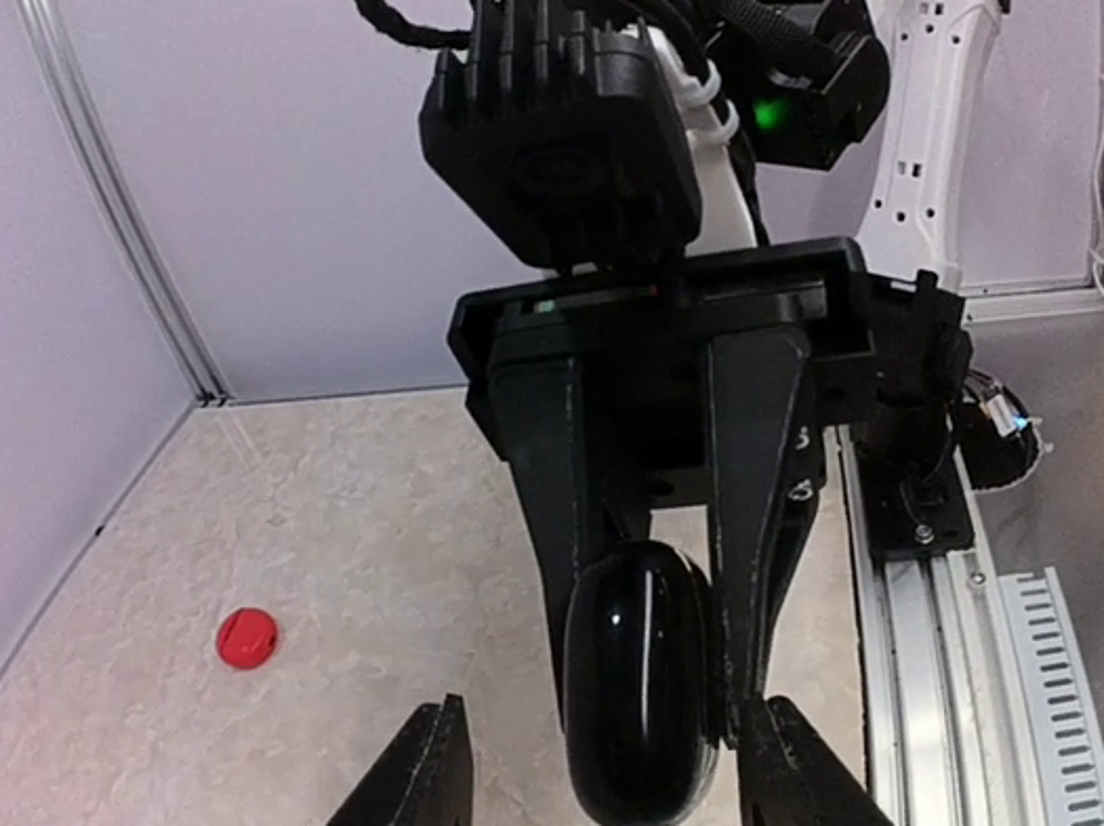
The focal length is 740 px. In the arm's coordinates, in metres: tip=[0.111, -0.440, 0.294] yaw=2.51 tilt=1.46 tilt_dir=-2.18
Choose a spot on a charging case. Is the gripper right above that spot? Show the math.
Charging case: at (634, 711)
Going straight down, the gripper lands at: (622, 778)
Error right in the image ≈ 0.004 m
Error up in the image ≈ 0.009 m
Image right, in the arm's axes = (cos(yaw), sin(yaw)) = (cos(2.51), sin(2.51)) = (-0.807, 0.590)
Image up, in the arm's axes = (-sin(yaw), cos(yaw)) = (-0.590, -0.807)
Move = error right × image right + error up × image up = 0.004 × (-0.807, 0.590) + 0.009 × (-0.590, -0.807) = (-0.009, -0.005) m
Target = tip + move = (0.111, -0.440) + (-0.009, -0.005) = (0.102, -0.445) m
Length of the move = √((-0.009)² + (-0.005)²) = 0.010 m
Lined up (within 0.02 m)? 0.010 < 0.02, so yes
